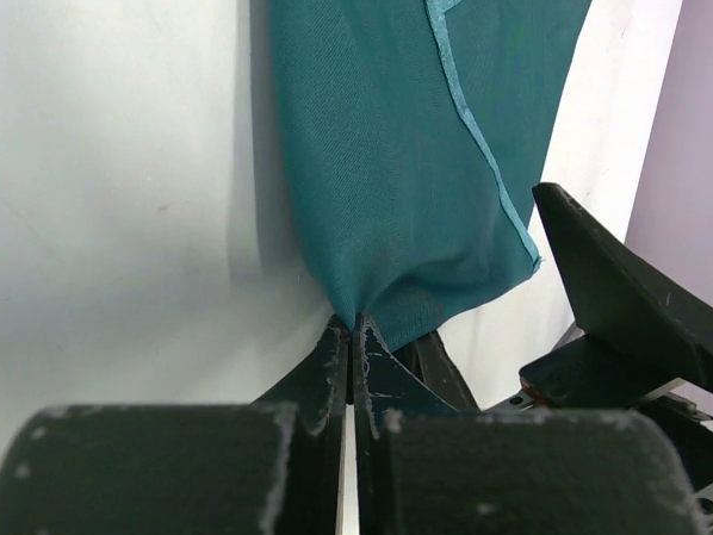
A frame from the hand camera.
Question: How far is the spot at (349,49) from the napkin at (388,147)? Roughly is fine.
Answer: 0.04m

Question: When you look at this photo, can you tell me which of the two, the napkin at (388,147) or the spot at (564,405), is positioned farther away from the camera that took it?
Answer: the spot at (564,405)

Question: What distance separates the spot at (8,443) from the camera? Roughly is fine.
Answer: 0.10m

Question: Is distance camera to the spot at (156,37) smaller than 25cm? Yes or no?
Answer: yes

